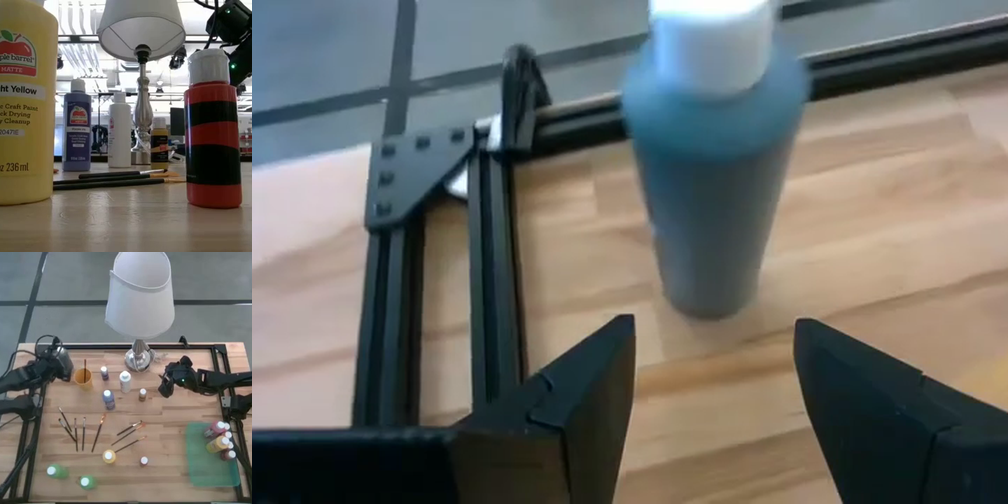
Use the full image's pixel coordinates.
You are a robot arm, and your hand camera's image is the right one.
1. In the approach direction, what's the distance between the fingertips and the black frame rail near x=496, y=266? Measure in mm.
Measured along the approach axis, the fingertips are short of the black frame rail near x=496, y=266 by 115 millimetres.
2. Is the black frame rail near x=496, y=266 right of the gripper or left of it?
To line up with the black frame rail near x=496, y=266, the gripper must shift left.
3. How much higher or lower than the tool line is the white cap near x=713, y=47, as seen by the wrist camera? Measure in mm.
The vertical component of the white cap near x=713, y=47's offset from the gripper axis, in the wrist image, is 64 millimetres up.
